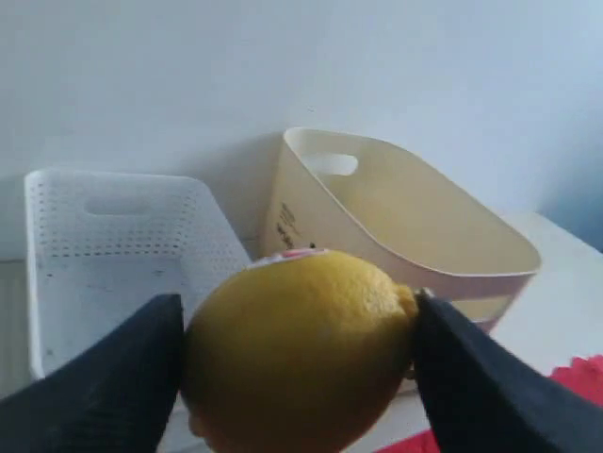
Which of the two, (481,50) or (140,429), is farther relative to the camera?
(481,50)

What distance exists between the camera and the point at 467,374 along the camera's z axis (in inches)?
3.21

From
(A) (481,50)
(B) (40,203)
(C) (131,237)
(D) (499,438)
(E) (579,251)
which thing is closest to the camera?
(D) (499,438)

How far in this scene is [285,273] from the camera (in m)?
0.103

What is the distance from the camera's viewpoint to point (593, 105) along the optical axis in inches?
31.50

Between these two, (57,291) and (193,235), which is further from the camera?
(193,235)

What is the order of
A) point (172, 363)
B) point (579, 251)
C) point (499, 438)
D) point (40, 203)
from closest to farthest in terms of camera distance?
point (499, 438) < point (172, 363) < point (40, 203) < point (579, 251)

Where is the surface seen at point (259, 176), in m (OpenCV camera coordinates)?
(-0.044, -0.031, 0.497)

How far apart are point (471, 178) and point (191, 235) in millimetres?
471

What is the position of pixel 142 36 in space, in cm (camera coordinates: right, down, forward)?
(-12.0, -12.9, 35.6)

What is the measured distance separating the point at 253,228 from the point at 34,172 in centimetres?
23.5

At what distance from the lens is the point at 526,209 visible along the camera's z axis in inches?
35.11

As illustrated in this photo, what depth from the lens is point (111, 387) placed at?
74 millimetres

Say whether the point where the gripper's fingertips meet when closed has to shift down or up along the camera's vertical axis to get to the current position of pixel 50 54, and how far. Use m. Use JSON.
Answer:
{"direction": "up", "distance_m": 0.138}

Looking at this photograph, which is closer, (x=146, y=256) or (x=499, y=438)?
(x=499, y=438)

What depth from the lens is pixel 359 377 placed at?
94 mm

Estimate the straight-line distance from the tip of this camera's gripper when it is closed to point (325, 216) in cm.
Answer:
26.2

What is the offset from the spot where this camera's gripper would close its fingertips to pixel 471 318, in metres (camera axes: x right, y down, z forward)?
(0.135, 0.058, 0.253)

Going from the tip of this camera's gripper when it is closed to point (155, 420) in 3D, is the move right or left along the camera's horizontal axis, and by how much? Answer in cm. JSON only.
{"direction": "left", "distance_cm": 2.2}

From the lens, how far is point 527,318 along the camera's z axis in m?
0.569

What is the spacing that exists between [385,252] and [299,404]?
0.778ft

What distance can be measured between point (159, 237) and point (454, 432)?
1.366 feet

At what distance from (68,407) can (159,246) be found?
40.2cm

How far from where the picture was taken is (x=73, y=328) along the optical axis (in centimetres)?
35.5

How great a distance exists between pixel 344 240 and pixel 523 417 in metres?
0.290

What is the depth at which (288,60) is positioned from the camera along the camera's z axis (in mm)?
437

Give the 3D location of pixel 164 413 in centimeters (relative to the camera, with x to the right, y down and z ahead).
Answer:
(-1.9, 3.0, 6.7)
